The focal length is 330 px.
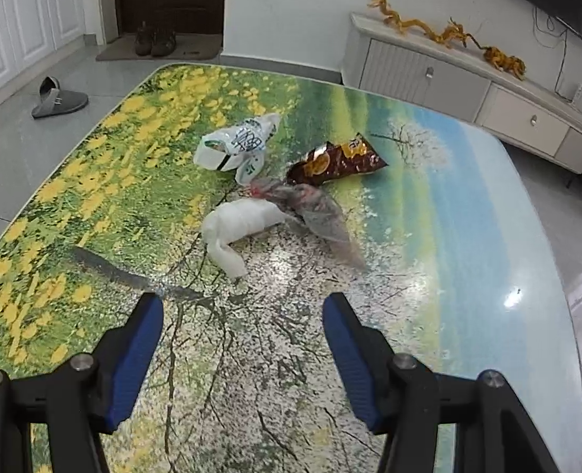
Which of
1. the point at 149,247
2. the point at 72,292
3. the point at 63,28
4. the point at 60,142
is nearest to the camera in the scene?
the point at 72,292

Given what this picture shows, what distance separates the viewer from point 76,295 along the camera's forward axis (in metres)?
0.196

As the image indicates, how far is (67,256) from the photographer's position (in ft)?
0.701

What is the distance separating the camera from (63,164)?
10.89 inches

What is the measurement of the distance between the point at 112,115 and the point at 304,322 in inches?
13.34

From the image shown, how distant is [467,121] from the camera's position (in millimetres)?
1263

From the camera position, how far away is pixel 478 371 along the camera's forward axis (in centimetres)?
20.8

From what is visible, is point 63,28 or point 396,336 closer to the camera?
point 396,336

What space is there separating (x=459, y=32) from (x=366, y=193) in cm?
134.7

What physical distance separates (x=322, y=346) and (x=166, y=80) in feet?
1.375

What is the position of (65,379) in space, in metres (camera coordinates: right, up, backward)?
(-0.053, -0.037, -0.060)

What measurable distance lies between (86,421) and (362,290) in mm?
215

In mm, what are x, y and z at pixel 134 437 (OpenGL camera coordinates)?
(-86, -122, -148)

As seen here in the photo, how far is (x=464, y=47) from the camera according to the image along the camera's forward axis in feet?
3.856

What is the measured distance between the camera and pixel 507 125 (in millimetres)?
1240

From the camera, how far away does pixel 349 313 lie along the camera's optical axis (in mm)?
104

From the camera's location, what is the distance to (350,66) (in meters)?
1.203

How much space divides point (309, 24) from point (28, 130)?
4.529ft

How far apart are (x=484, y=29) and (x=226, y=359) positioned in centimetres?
173.7

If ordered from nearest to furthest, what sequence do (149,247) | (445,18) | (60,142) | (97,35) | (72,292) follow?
(72,292)
(149,247)
(60,142)
(445,18)
(97,35)

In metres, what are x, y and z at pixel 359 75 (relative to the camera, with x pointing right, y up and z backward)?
(0.296, 0.638, -1.178)

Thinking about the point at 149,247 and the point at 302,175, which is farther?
the point at 302,175

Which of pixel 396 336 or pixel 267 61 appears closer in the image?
pixel 396 336
